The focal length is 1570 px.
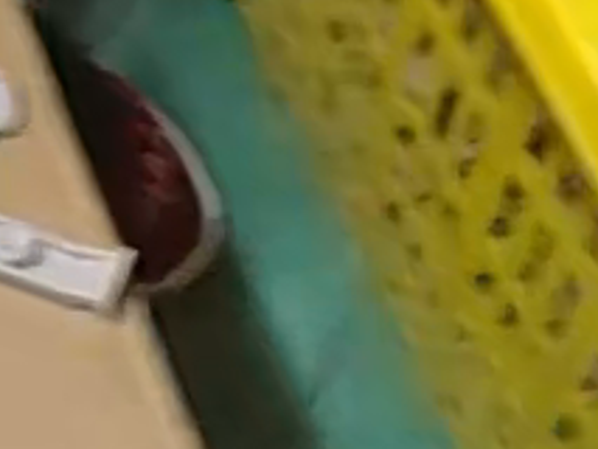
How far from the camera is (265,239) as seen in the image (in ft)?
2.772

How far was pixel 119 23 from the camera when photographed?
2.806 ft

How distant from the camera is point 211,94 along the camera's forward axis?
2.804ft

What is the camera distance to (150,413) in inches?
16.76

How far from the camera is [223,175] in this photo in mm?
841

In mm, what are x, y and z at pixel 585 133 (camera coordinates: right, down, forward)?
(69, -22, 388)

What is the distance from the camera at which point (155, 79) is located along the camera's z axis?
851mm

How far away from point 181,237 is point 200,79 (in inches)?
4.66

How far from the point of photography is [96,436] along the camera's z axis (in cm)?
41.9

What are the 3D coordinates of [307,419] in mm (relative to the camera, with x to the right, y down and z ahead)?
(4, 94, 758)

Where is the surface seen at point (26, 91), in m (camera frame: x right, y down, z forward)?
(-0.081, -0.040, 0.470)

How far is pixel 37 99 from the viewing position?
1.544ft

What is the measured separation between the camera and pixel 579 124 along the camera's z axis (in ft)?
1.278
